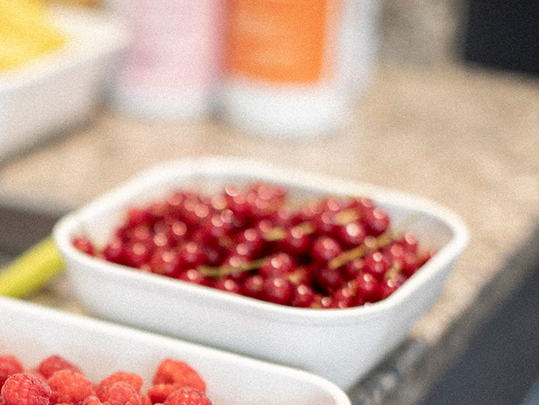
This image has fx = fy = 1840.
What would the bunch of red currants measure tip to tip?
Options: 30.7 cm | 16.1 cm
16.1 cm
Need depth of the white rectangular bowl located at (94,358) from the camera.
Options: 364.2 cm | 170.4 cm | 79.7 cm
79.7 cm
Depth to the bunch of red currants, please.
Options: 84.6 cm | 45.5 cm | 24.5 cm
84.6 cm
